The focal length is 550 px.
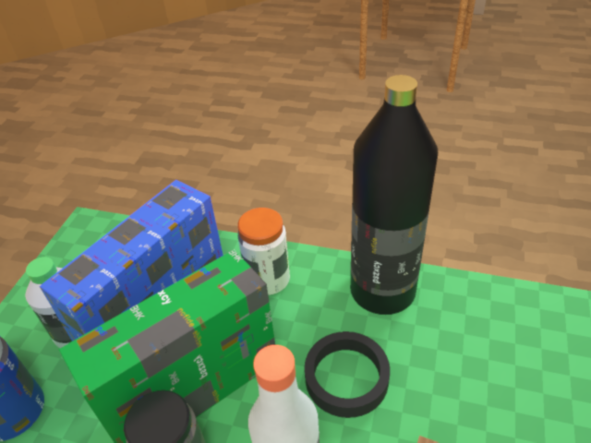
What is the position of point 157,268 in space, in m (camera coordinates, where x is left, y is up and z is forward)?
(0.155, -0.052, 0.624)

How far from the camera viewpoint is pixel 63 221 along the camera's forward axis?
1876 mm

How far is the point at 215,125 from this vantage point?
7.329 feet

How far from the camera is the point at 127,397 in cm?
52.8

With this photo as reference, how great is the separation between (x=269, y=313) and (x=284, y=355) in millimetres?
188

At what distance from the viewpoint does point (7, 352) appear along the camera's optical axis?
0.577 m

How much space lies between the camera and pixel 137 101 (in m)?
2.390

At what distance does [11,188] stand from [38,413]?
63.28 inches

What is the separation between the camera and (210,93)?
2.406 m

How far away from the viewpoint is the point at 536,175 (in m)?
1.909

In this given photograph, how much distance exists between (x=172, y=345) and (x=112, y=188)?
157.3cm

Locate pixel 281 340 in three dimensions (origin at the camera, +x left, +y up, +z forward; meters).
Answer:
(0.018, -0.149, 0.694)

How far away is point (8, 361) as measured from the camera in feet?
1.883

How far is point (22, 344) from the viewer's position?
0.711 metres

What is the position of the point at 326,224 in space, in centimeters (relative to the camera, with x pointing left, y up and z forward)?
(-10.1, -1.0, 179.7)

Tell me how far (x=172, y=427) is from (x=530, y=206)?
5.213ft

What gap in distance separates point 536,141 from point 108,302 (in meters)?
1.862

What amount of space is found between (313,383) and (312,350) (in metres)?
0.043
